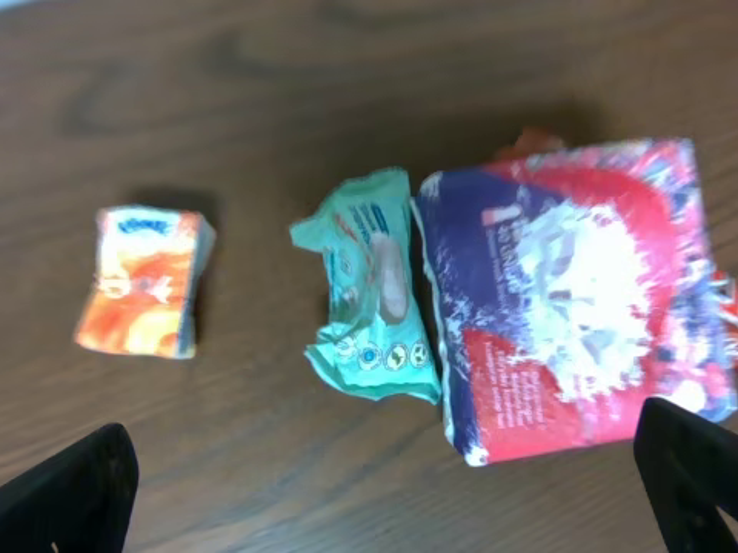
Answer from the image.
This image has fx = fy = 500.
The green packet at (369, 358) appears at a camera distance of 239 mm.
